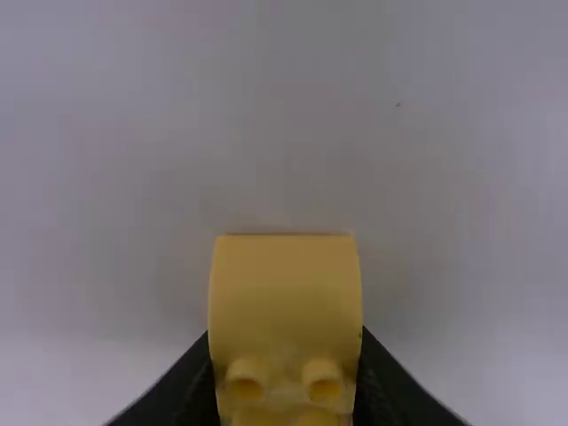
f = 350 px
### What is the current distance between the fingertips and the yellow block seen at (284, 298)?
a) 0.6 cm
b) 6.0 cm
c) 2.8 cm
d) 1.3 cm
c)

